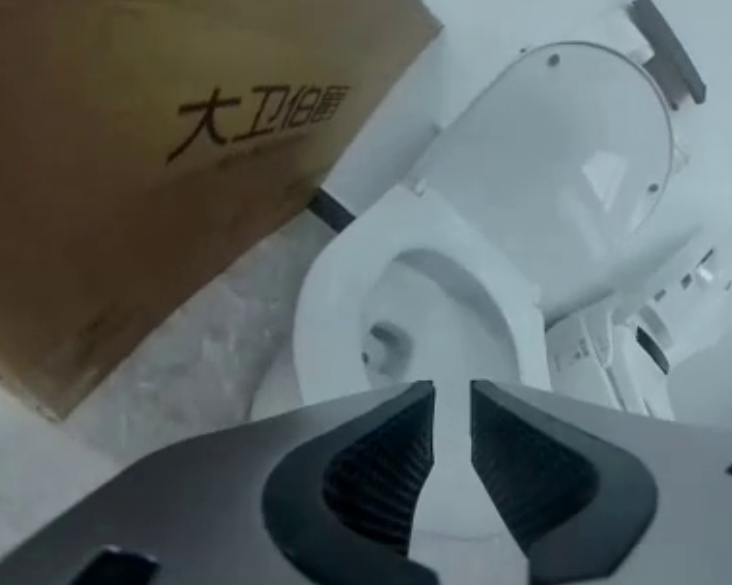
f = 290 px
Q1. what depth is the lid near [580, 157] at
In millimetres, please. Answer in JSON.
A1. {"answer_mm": 330}

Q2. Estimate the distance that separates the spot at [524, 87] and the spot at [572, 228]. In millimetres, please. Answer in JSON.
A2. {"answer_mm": 247}

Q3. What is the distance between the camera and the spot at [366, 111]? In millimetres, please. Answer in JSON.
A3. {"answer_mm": 611}

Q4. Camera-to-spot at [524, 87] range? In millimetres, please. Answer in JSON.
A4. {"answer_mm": 309}

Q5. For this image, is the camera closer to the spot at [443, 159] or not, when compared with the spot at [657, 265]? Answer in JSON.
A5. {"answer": true}

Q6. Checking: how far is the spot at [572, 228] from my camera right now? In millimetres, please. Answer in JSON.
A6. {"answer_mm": 393}

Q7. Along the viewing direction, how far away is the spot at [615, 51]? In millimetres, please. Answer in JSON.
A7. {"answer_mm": 225}

